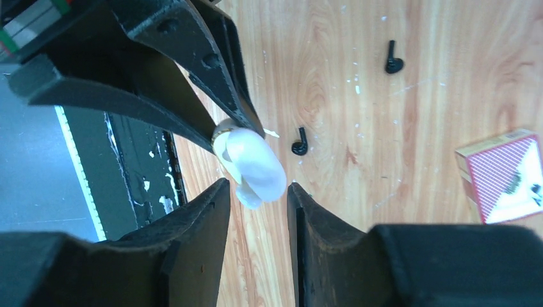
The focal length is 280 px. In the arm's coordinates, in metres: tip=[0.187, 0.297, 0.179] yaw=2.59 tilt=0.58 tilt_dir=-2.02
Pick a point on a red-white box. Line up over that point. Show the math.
Red-white box: at (498, 161)
Going straight down, the gripper lands at: (258, 182)
Error right in the image ≈ 0.226 m
Error up in the image ≈ -0.031 m (as if seen from straight overhead; perspective puts the point's pixel above the landing spot)
Image right, in the arm's axes = (cos(yaw), sin(yaw)) = (cos(2.59), sin(2.59)) = (-0.852, 0.524)
Image up, in the arm's axes = (-sin(yaw), cos(yaw)) = (-0.524, -0.852)
Move = error right × image right + error up × image up = 0.226 × (-0.852, 0.524) + (-0.031) × (-0.524, -0.852) = (-0.176, 0.145) m
Goal = tip + move = (0.187, 0.297) + (-0.176, 0.145) = (0.011, 0.442) m
Length of the move = √((-0.176)² + 0.145²) = 0.228 m
Lined up before the move (within 0.02 m)? 0.228 ≥ 0.02, so no
